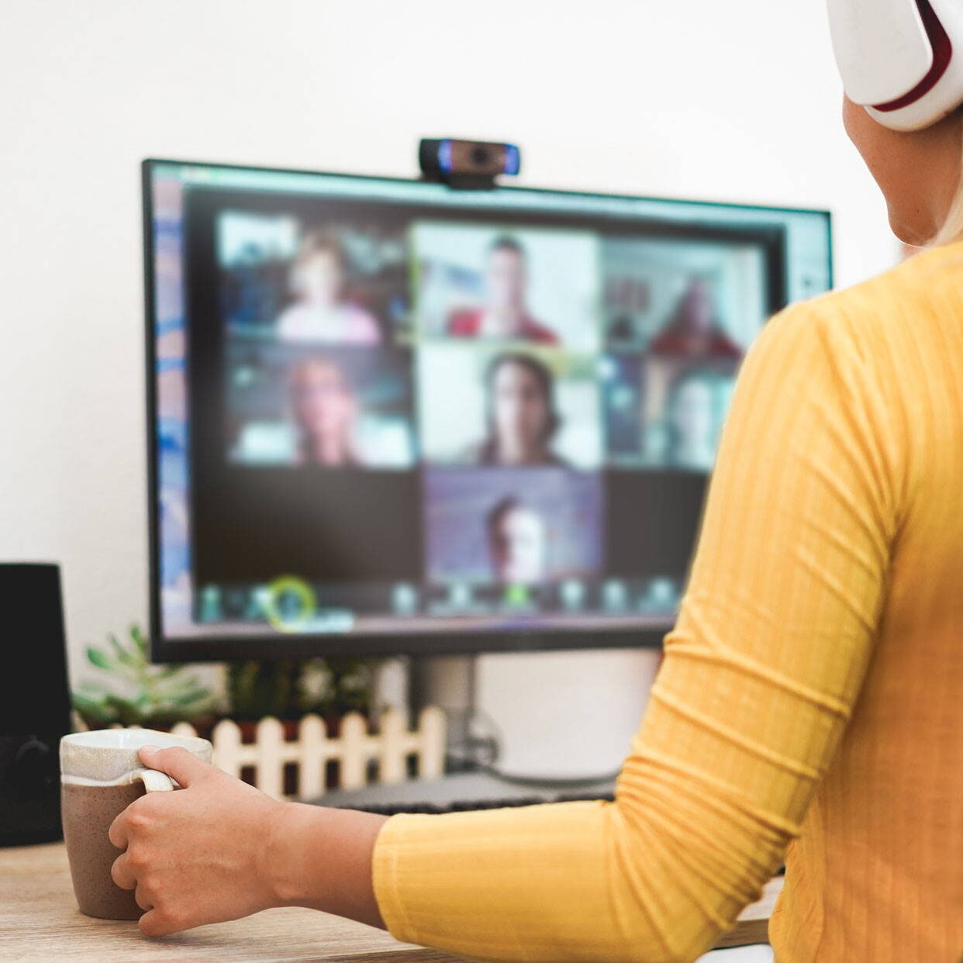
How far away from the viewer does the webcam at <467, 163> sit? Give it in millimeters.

1377

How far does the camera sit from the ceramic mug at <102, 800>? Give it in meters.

0.978

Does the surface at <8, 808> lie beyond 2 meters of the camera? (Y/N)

N

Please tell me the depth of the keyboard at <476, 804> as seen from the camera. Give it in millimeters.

1202

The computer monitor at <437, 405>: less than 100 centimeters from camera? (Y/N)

N

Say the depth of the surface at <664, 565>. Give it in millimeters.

1426

